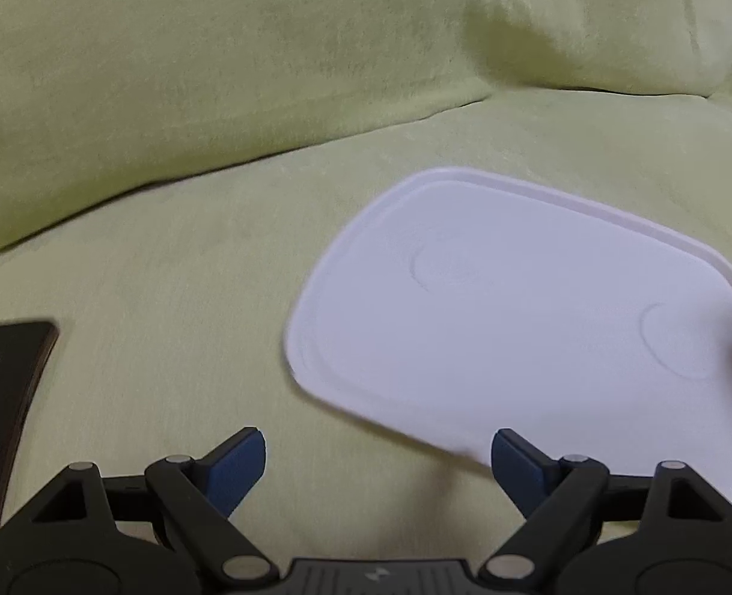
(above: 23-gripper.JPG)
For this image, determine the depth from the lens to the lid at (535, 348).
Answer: 215 millimeters
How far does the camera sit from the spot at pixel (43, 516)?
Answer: 67 millimeters
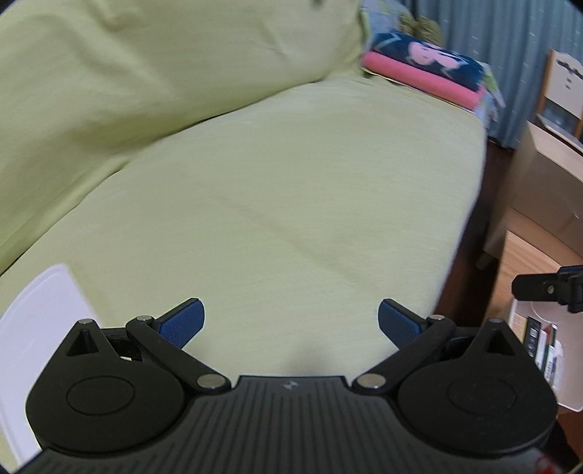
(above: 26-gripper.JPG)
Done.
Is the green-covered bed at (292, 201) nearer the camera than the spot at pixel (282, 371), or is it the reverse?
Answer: the spot at pixel (282, 371)
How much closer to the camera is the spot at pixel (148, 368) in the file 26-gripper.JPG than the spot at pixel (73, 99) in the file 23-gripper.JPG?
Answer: 217 millimeters
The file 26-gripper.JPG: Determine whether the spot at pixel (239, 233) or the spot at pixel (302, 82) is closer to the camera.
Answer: the spot at pixel (239, 233)
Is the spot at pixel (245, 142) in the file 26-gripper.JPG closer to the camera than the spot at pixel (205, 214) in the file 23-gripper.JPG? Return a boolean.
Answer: false
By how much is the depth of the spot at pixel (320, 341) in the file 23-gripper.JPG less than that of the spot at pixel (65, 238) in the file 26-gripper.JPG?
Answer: 123 millimeters
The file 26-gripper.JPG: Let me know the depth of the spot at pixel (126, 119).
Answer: 428 millimeters
